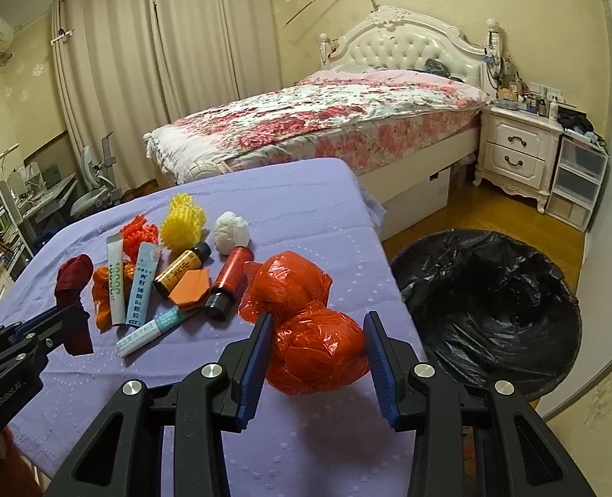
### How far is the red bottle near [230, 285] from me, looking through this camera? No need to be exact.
approx. 217 mm

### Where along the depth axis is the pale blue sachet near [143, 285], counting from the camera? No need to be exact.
approx. 225 mm

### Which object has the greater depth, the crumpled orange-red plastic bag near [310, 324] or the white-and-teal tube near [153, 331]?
the white-and-teal tube

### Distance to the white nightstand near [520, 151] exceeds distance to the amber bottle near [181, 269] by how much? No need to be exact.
approx. 908 mm

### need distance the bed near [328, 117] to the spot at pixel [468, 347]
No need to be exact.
approx. 756 mm

